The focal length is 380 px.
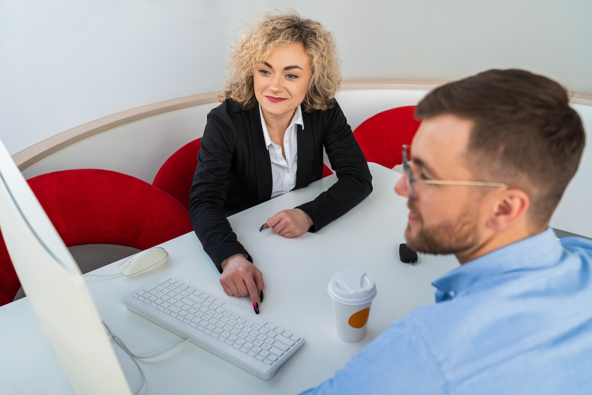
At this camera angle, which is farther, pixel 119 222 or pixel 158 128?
pixel 158 128

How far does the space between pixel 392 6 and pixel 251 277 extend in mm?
2287

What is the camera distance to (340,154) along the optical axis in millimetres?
1591

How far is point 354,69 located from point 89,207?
2014mm

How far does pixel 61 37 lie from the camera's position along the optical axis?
1.63 metres

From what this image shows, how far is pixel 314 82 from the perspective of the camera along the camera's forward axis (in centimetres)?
155

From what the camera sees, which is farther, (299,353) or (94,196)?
(94,196)

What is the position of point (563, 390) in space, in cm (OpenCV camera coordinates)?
(36, 26, 52)

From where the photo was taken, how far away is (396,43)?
2629 millimetres

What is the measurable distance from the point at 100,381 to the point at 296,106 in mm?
1231

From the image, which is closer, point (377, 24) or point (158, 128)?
point (158, 128)

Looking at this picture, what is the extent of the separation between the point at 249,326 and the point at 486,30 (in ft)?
8.06

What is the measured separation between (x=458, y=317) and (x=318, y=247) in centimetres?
63

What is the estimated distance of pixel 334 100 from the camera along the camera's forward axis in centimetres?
167

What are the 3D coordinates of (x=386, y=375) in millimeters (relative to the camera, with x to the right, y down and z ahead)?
(119, 235, 505)

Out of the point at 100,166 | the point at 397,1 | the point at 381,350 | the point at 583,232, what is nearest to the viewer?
the point at 381,350

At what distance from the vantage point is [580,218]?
6.73 feet

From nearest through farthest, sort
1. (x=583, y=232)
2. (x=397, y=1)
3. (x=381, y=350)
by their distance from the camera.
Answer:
(x=381, y=350) → (x=583, y=232) → (x=397, y=1)

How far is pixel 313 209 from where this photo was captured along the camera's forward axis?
1.22 metres

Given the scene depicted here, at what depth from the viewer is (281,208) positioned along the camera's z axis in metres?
1.32

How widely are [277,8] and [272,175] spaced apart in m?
1.27

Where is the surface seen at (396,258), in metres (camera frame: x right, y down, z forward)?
(0.28, 0.17, 1.05)

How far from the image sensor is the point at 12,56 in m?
1.49
